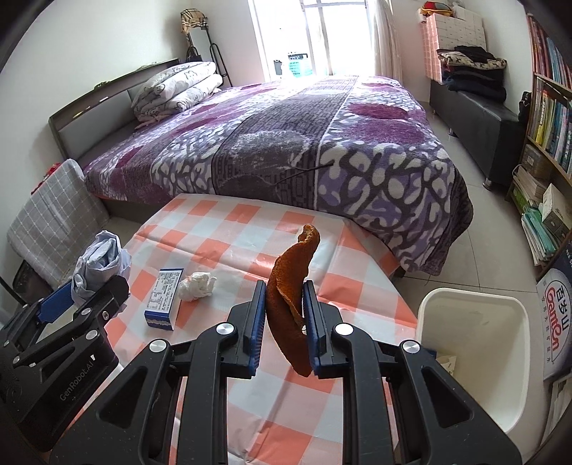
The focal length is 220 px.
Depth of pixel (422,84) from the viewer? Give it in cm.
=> 146.6 cm
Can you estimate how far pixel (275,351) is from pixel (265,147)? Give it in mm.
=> 389 mm
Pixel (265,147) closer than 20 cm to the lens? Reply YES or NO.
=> NO
